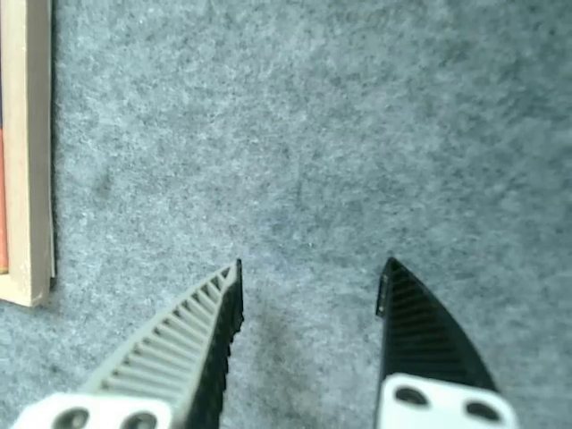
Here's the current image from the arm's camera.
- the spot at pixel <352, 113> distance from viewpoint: 11.8 cm
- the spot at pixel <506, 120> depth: 11.1 cm
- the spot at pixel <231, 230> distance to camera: 13.6 cm
